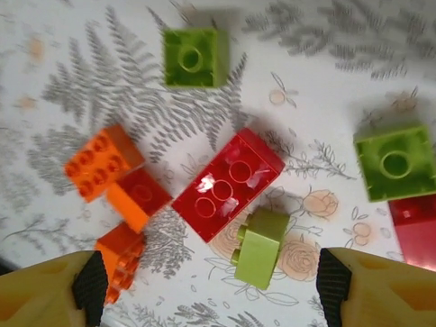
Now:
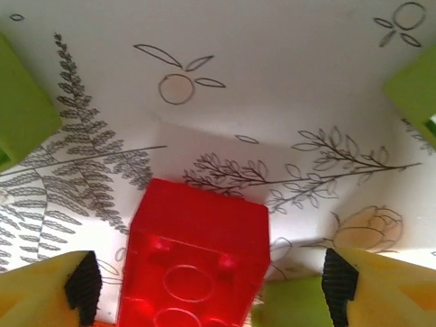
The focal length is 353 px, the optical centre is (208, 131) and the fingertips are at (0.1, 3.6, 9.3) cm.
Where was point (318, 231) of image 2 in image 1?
[299, 191]
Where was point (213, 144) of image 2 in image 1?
[277, 127]
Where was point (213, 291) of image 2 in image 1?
[247, 180]
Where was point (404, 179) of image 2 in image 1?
[347, 184]
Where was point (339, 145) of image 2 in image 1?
[327, 154]
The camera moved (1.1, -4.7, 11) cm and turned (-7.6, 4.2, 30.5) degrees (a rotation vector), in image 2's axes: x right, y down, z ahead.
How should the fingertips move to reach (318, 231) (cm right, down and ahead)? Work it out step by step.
In image 1: (299, 191)
Lens distortion: small
Without the rotation = (299, 191) rotated by (7.6, -4.2, -30.5) degrees = (278, 99)
Shift in y = 99 - 231 = -132 px
Pixels from centre = 99 - 131 = -32 px
Depth = (focal length * move down - pixels from centre * move ahead) / shift = (353 * (-4.7) - (-32) * 11) / (-132) = (-1659.1 - (-352)) / (-132) = -1307.1 / (-132) = 9.9 cm
Right of the camera = (x - centre x) * depth / focal length = (318 - 208) * 9.9 / 353 = 3.1 cm
Down from the camera = (y - centre y) * depth / focal length = (231 - 131) * 9.9 / 353 = 2.8 cm
From the fingertips = (right, down, depth) - fingertips = (3.1, 2.8, 9.9) - (0.1, 3.6, 9.3) = (3.0, -0.8, 0.6) cm
If I closed now, would that point be between the fingertips? maybe
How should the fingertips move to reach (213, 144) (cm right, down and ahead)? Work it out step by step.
In image 1: (277, 127)
Lens distortion: small
Without the rotation = (277, 127) rotated by (7.6, -4.2, -30.5) degrees = (229, 54)
Shift in y = 54 - 144 = -90 px
Pixels from centre = 54 - 131 = -77 px
Depth = (focal length * move down - pixels from centre * move ahead) / shift = (353 * (-4.7) - (-77) * 11) / (-90) = (-1659.1 - (-847)) / (-90) = -812.1 / (-90) = 9.0 cm
Right of the camera = (x - centre x) * depth / focal length = (213 - 208) * 9.0 / 353 = 0.1 cm
Down from the camera = (y - centre y) * depth / focal length = (144 - 131) * 9.0 / 353 = 0.3 cm
From the fingertips = (right, down, depth) - fingertips = (0.1, 0.3, 9.0) - (0.1, 3.6, 9.3) = (0.0, -3.3, -0.3) cm
If I closed now, would that point be between the fingertips? no
